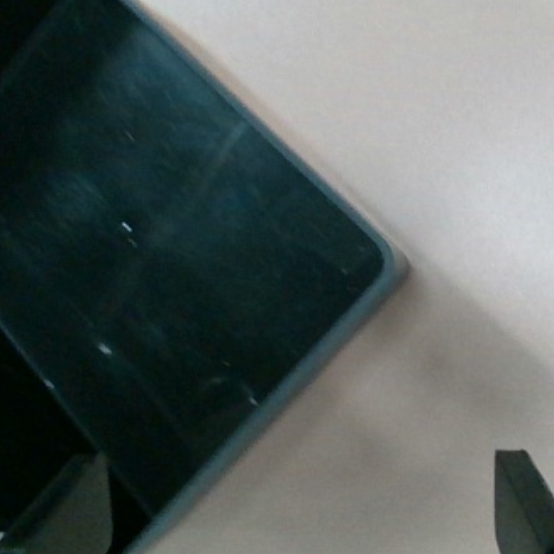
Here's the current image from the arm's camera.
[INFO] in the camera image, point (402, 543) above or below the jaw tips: below
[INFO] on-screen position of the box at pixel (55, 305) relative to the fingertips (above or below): above
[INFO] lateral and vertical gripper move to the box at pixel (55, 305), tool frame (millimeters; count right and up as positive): -176, -24
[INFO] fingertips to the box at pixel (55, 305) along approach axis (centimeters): 26.1
